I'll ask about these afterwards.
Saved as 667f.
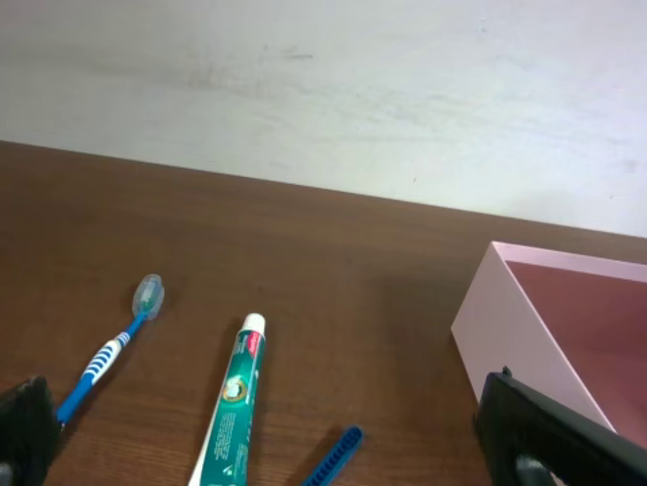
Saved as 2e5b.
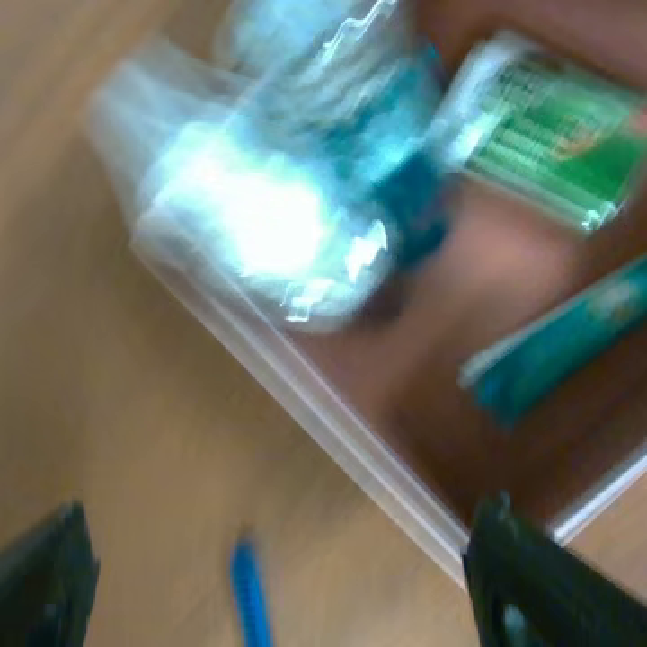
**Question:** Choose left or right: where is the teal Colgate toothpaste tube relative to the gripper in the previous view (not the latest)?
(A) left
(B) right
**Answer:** (A) left

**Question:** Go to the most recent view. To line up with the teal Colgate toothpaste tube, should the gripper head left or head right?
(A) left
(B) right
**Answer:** (B) right

